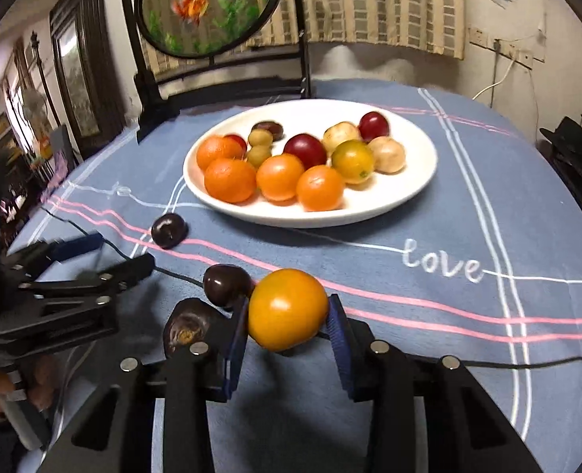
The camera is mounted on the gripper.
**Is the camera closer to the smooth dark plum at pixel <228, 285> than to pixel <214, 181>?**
Yes.

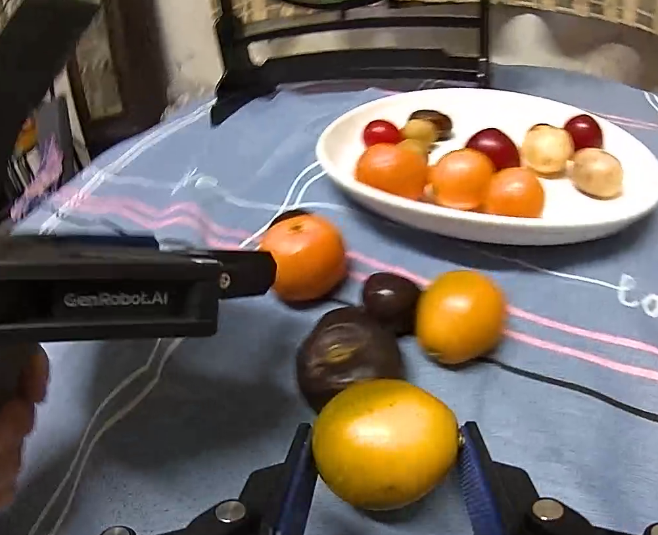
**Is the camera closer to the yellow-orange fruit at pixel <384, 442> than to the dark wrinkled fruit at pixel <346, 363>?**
Yes.

